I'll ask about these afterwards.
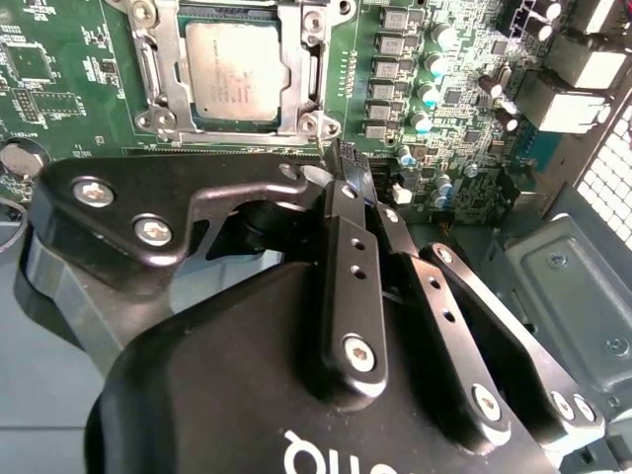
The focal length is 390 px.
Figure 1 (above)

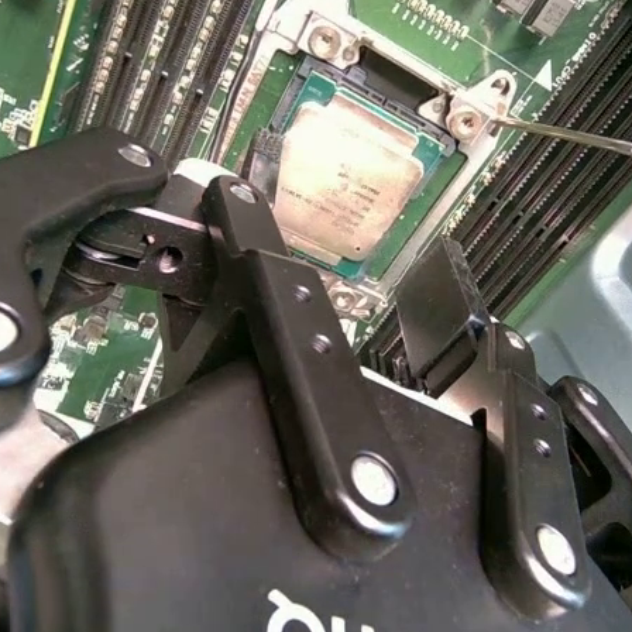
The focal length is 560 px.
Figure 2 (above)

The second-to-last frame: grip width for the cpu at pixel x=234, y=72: 4.4 cm
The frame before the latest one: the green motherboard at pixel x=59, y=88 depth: 18.5 cm
